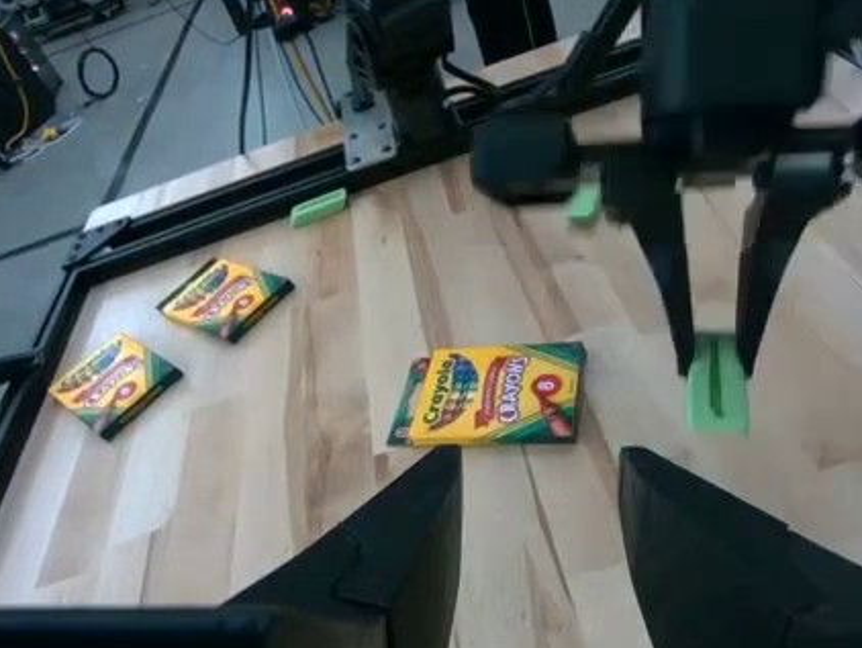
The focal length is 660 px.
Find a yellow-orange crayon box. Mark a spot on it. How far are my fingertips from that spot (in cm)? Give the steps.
Where the fingertips would meet: at (540, 471), depth ≈ 11.0 cm
Yellow-orange crayon box: at (121, 377), depth ≈ 50.3 cm
Forward = object depth - fingertip depth = 50.3 - 11.0 = 39.3 cm
Right of the fingertips ≈ -28.4 cm
Down from the fingertips ≈ -0.3 cm
Total distance = sqrt(forward^2 + right^2 + down^2) = sqrt(39.3^2 + (-28.4)^2 + (-0.3)^2) = 48.5 cm
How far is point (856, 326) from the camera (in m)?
0.366
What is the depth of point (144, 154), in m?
3.233
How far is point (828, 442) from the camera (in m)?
0.322
